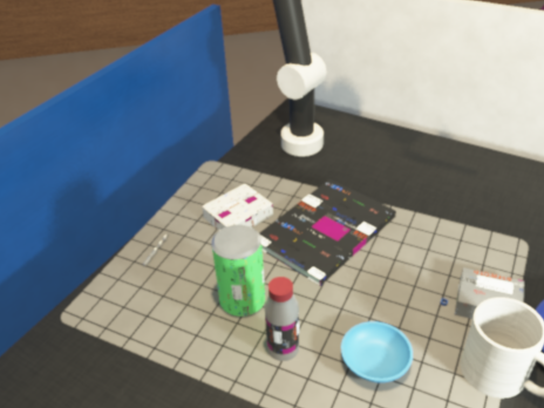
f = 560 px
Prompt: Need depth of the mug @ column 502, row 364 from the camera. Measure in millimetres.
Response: Roughly 644 mm.

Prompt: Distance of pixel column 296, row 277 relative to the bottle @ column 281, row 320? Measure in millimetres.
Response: Roughly 171 mm.

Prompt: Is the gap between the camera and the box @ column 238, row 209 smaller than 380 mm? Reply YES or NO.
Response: NO

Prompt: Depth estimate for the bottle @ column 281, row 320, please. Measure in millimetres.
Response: Depth: 681 mm.

